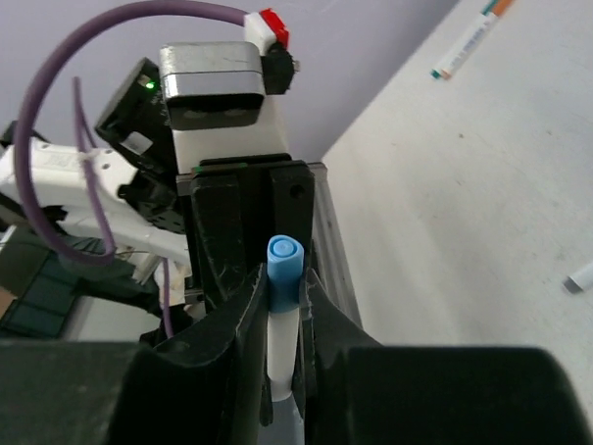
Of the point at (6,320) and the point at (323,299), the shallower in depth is the point at (323,299).
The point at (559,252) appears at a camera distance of 29.0 cm.
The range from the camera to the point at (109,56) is 63.9 cm.
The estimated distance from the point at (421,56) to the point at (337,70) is 14.9 cm.
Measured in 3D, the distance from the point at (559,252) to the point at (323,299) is 26.7 cm.
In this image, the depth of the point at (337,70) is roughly 68.6 cm.
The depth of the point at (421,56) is 60.4 cm.
